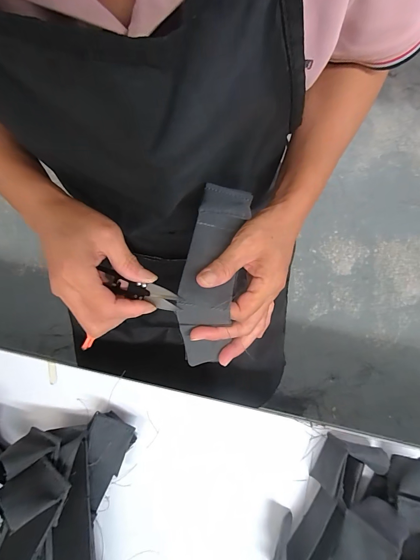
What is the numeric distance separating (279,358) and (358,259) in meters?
0.867

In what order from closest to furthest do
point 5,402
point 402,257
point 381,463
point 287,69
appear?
point 287,69 < point 381,463 < point 5,402 < point 402,257

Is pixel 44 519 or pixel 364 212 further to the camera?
pixel 364 212

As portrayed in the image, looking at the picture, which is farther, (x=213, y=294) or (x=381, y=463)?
(x=381, y=463)

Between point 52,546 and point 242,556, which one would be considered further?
point 242,556

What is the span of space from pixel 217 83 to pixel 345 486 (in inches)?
14.47

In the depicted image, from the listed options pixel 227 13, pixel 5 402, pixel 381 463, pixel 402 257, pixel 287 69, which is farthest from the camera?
pixel 402 257

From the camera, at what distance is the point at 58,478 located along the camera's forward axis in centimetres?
28.9

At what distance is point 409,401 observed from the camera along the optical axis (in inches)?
43.33

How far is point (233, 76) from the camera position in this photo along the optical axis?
169 mm

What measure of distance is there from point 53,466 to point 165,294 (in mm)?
211

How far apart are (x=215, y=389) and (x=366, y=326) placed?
34.59 inches

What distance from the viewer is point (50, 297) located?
4.209ft

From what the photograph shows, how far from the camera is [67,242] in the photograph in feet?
0.748

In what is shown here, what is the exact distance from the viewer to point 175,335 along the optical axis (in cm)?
55.8

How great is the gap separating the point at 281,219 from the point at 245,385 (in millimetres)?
344

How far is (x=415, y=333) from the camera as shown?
1176mm

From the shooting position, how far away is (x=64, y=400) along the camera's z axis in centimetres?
36.9

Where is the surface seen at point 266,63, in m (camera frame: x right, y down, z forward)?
(0.032, -0.123, 0.171)

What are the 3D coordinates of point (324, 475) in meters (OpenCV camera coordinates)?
(0.123, 0.209, 0.322)

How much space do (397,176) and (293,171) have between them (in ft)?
4.781

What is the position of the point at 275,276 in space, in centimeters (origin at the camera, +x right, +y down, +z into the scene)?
(5.4, -0.3, 24.6)

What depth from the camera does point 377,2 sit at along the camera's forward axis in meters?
0.209
